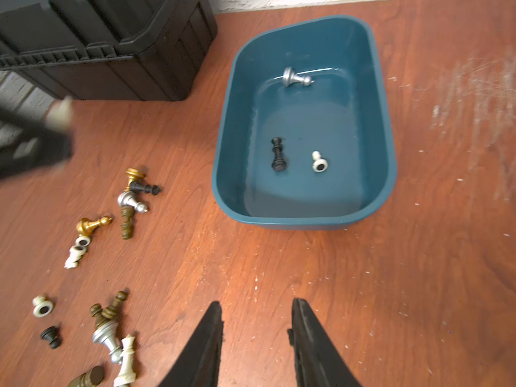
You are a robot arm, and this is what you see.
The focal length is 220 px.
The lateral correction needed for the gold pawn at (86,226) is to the left.
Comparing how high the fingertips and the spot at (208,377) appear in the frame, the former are higher.
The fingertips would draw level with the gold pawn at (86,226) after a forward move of 19 cm.
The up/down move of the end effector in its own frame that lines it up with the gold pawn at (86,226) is 9 cm down.
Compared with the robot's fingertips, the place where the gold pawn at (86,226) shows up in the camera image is higher.
